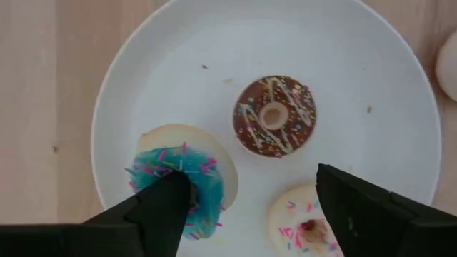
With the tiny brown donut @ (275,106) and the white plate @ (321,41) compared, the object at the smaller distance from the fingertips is the tiny brown donut.
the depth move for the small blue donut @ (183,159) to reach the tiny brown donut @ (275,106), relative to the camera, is farther
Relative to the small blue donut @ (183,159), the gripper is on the right.
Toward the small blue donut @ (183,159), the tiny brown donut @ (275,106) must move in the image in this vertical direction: down.
